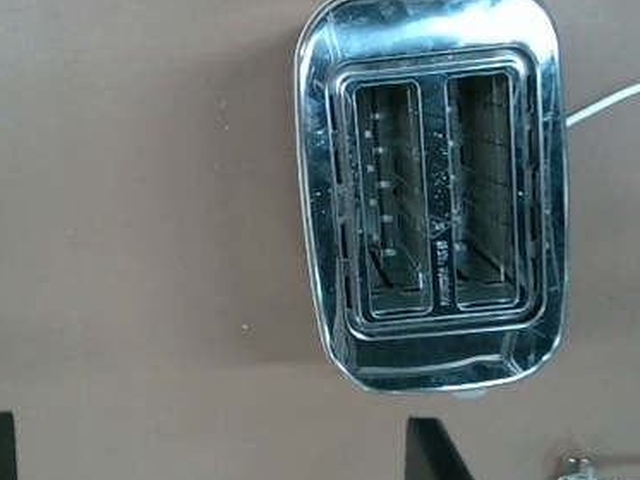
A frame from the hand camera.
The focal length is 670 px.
**Which object has the greater depth, the toaster at [436, 206] or the surface at [132, 400]? Answer 'skip' if you can't see it.**
the surface at [132, 400]

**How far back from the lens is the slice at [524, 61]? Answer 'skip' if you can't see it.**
skip

